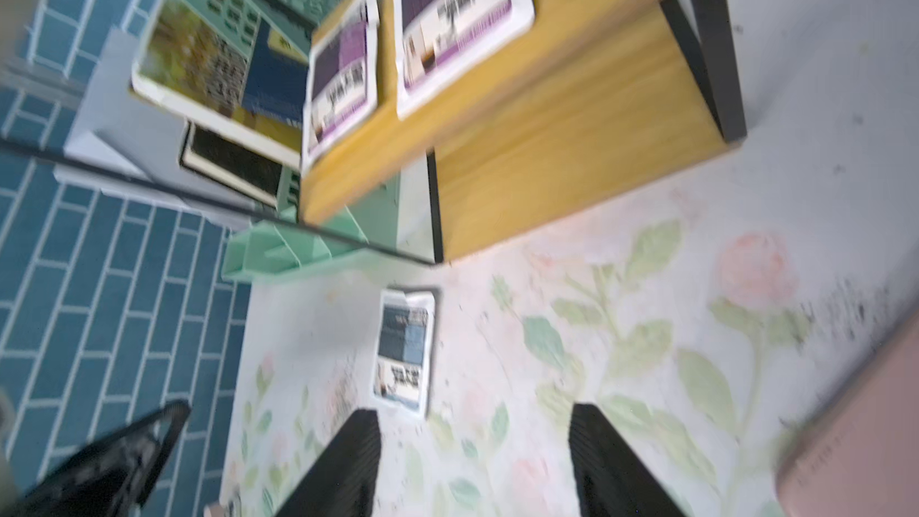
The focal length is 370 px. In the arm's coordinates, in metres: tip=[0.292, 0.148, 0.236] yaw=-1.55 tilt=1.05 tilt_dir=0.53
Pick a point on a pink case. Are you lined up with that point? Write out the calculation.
Pink case: pixel (890, 462)
Where the gripper would land if lowered vertically: (683, 392)
Error right in the image ≈ 0.089 m
Error up in the image ≈ -0.025 m
Image right, in the arm's axes = (cos(yaw), sin(yaw)) = (cos(-1.55), sin(-1.55)) = (0.021, -1.000)
Image up, in the arm's axes = (-sin(yaw), cos(yaw)) = (1.000, 0.021)
Move = error right × image right + error up × image up = 0.089 × (0.021, -1.000) + (-0.025) × (1.000, 0.021) = (-0.023, -0.090) m
Target = tip + move = (0.292, 0.148) + (-0.023, -0.090) = (0.269, 0.058) m
Length of the move = √((-0.023)² + (-0.090)²) = 0.093 m
Lined up (within 0.02 m)? 0.093 ≥ 0.02, so no
